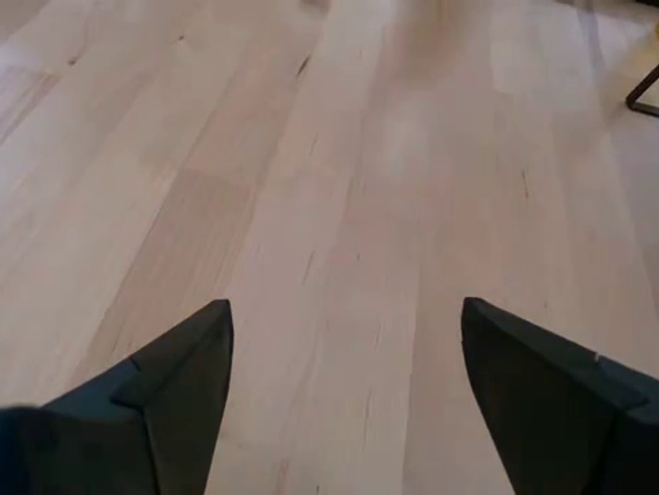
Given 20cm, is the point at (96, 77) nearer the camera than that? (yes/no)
no
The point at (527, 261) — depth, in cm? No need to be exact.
26cm
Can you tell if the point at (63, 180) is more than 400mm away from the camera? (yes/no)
no
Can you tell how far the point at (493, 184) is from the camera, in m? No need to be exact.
0.29m
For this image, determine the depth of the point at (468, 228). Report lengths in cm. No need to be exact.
27cm
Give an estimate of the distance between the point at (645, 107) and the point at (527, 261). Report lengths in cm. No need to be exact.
22cm
